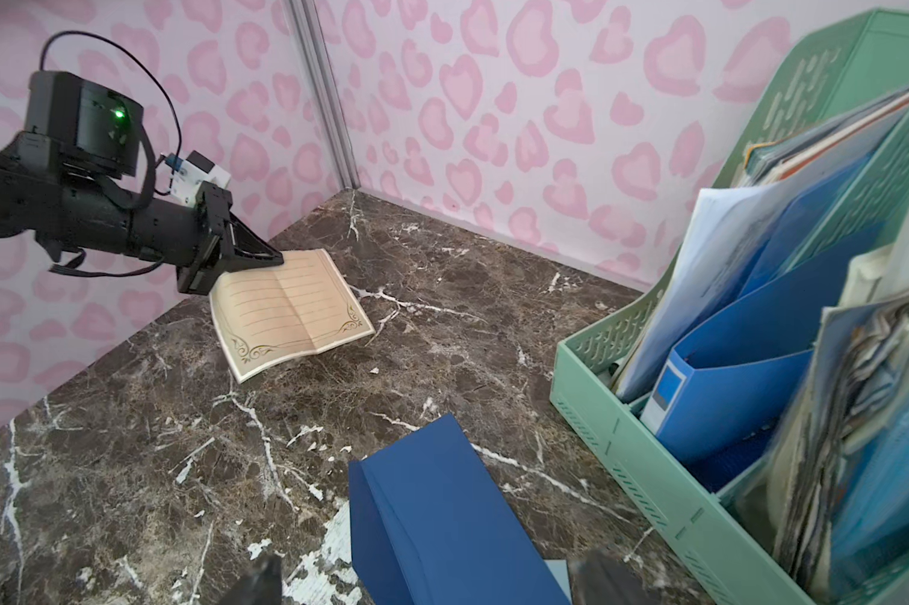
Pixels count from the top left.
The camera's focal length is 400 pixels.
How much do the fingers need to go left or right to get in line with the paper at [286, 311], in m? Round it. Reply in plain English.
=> The lateral move that lines the hand up with the paper at [286, 311] is 0.16 m left.
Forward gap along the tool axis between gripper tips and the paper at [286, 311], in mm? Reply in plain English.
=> The forward distance from the fingertips along the tool axis to the paper at [286, 311] is 341 mm.
